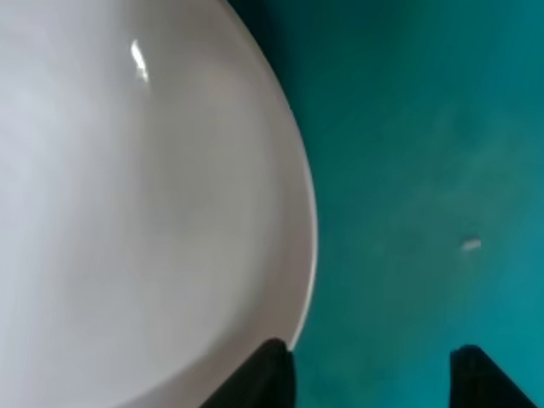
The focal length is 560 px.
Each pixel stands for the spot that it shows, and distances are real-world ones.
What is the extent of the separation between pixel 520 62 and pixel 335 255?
0.252ft

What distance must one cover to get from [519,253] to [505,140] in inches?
1.54

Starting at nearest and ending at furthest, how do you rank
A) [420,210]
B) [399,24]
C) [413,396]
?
[399,24], [420,210], [413,396]

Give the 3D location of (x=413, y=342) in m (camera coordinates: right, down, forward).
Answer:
(0.047, 0.046, 0.183)

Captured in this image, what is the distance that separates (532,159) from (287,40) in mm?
75

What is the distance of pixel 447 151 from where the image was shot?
0.147 metres

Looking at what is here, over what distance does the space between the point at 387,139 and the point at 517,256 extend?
0.058m

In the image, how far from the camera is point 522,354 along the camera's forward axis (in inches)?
7.14

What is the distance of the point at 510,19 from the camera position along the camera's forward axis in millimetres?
128

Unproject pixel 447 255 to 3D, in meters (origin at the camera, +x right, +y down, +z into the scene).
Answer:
(0.054, 0.016, 0.164)

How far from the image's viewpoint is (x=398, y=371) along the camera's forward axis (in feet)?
0.623

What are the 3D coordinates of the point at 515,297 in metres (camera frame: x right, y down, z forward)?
(0.079, 0.031, 0.170)

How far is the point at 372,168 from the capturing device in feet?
0.499

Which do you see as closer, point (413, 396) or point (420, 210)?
point (420, 210)

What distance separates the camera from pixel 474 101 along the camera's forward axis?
139mm

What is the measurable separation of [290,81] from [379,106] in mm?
24

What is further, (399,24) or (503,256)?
(503,256)

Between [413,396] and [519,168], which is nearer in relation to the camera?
[519,168]

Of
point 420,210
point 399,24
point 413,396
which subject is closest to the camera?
point 399,24

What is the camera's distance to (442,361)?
0.186 meters

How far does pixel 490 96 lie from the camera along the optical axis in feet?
0.453

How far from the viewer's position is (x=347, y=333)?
0.601 feet

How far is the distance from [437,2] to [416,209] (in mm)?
59
